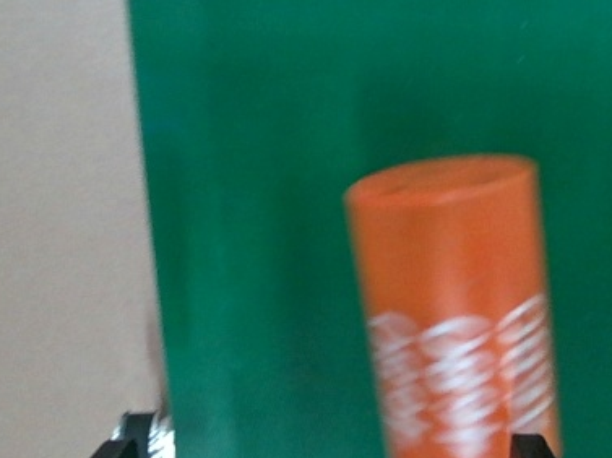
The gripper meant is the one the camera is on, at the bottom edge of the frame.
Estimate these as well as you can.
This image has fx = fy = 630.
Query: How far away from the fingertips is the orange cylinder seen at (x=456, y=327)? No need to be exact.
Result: 0.05 meters.
